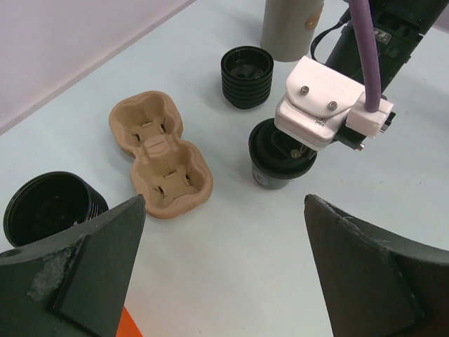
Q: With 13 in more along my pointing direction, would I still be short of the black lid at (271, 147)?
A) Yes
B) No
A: B
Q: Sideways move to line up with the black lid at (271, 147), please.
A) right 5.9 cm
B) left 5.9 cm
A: A
